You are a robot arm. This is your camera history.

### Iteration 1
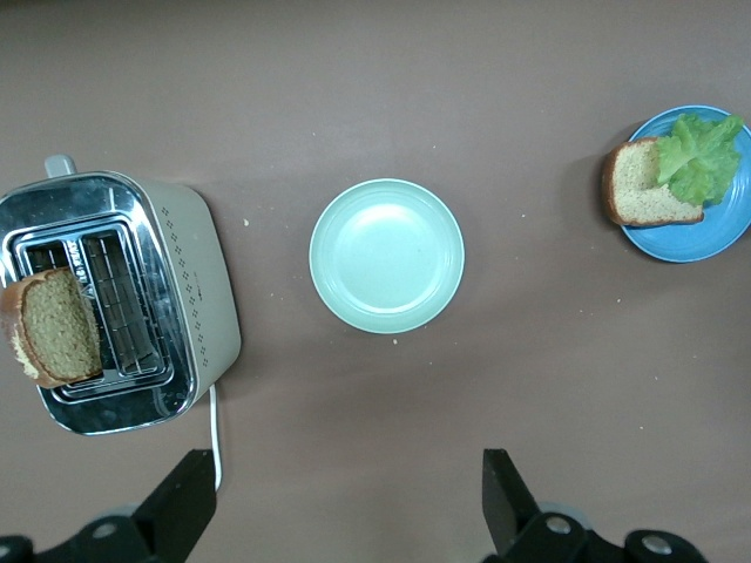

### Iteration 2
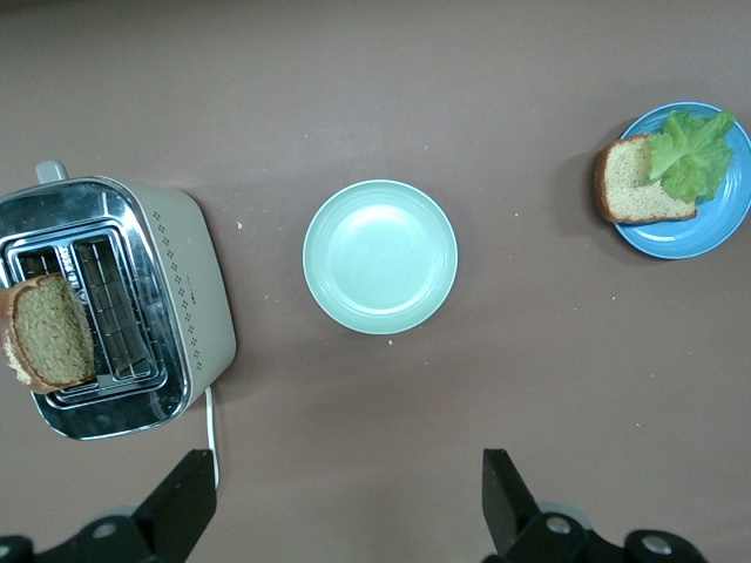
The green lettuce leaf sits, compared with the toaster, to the right in the photo.
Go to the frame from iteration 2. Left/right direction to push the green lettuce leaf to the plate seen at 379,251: left.
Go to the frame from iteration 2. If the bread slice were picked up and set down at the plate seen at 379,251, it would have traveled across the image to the left.
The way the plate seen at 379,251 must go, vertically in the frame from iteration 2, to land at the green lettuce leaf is up.
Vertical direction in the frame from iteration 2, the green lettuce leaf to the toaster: down.
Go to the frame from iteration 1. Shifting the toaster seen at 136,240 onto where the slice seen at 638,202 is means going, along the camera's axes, 547 millimetres to the right, 64 millimetres up and 149 millimetres forward.
